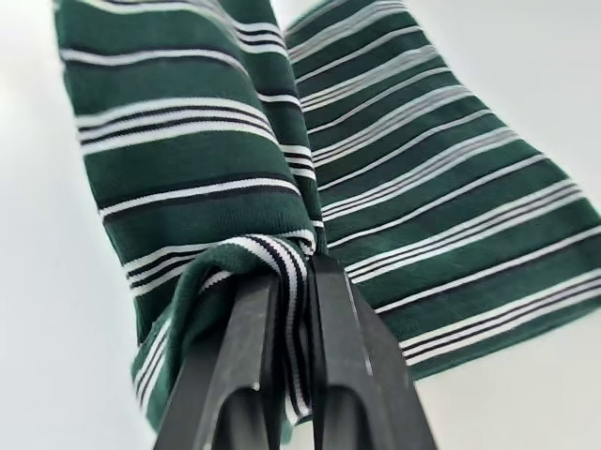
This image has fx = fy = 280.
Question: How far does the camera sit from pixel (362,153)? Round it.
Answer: 16 cm.

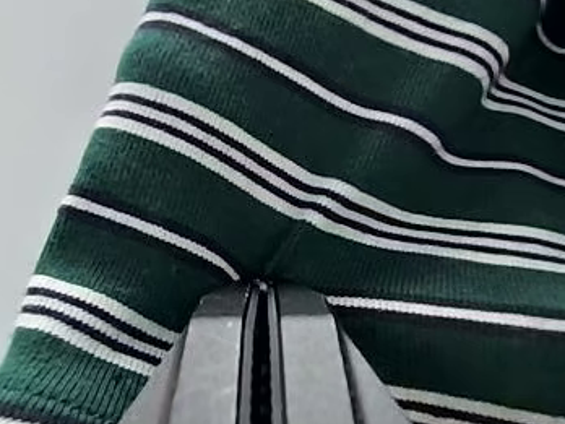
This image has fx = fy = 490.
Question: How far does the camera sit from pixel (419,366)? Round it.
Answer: 9 cm.

